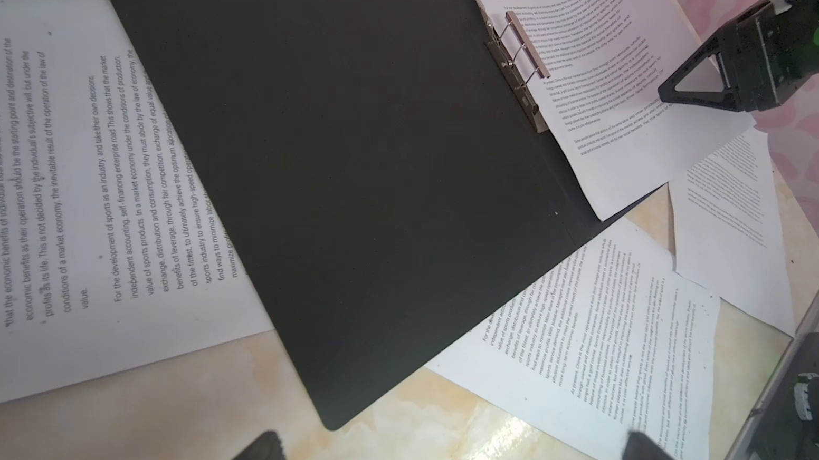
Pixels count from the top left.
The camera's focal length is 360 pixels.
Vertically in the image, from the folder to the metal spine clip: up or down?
up
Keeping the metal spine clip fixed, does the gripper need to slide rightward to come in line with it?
yes
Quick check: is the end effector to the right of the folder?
yes
